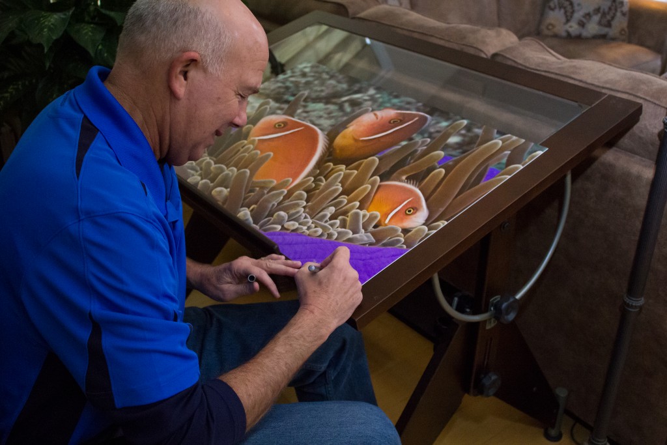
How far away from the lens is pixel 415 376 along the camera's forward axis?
2121 mm

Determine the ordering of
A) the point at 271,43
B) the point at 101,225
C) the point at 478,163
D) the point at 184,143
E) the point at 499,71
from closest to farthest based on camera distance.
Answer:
the point at 101,225 → the point at 184,143 → the point at 478,163 → the point at 499,71 → the point at 271,43

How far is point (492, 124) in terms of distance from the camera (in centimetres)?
159

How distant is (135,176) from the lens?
41.4 inches

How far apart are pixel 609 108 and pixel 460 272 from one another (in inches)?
28.5

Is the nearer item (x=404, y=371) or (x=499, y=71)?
(x=499, y=71)

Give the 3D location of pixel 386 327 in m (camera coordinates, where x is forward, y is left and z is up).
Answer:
(2.32, -0.18, -0.35)

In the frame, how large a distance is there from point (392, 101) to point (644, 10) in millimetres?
1062

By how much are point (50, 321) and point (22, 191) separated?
7.2 inches

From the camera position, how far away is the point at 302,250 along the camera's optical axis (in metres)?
1.31

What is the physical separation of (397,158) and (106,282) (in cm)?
78

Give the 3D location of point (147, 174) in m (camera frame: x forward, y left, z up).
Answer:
(1.11, 0.29, 0.08)

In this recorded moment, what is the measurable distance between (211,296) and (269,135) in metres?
0.47

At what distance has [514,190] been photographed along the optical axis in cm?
131

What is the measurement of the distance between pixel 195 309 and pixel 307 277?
1.49 feet

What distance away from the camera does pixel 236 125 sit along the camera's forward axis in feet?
3.93

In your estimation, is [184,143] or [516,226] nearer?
[184,143]

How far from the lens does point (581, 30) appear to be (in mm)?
2504

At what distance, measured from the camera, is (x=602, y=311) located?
68.7 inches

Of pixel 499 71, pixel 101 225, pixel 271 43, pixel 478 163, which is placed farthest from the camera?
pixel 271 43

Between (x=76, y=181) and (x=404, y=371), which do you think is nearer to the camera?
(x=76, y=181)

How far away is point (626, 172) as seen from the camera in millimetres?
1549

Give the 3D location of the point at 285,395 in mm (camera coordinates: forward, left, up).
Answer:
(2072, 141, -510)
